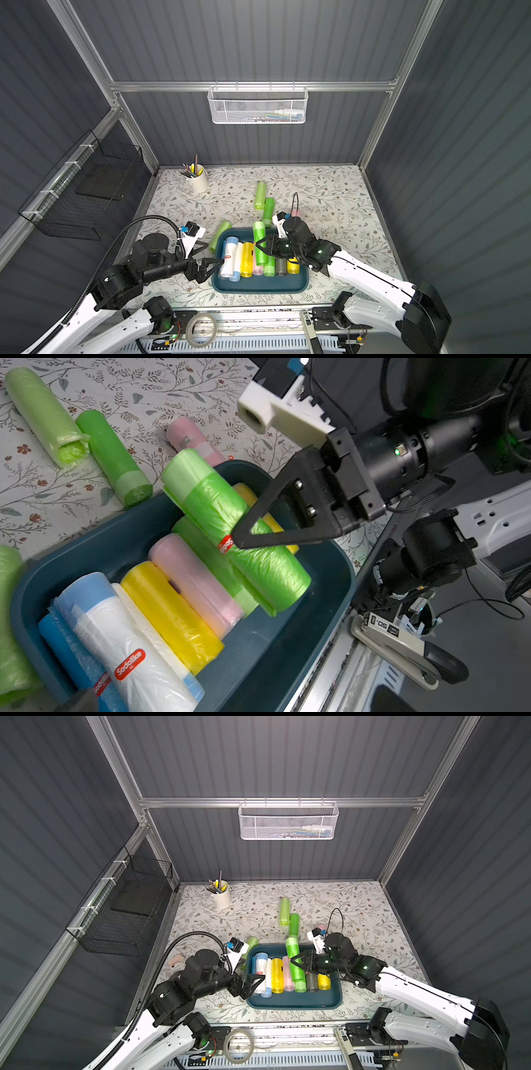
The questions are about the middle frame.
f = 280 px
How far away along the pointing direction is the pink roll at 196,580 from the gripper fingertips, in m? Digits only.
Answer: 0.202
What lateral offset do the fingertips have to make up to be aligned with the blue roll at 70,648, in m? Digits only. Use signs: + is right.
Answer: -0.143
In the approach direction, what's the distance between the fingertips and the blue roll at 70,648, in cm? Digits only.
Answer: 11.7
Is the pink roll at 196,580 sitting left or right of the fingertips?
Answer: left
